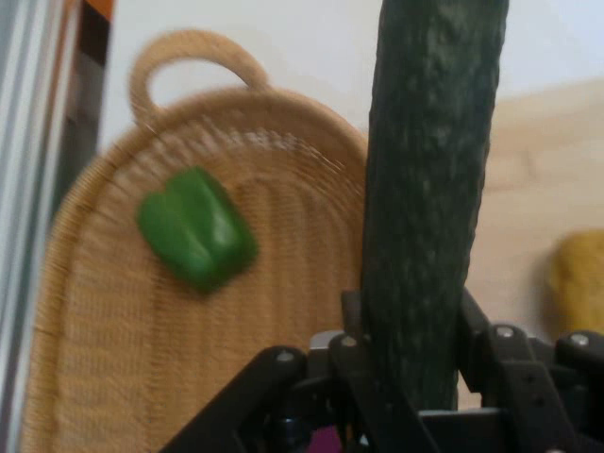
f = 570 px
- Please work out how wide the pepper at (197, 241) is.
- ~6.5 cm.
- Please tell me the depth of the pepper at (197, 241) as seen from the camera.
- ~39.4 cm.
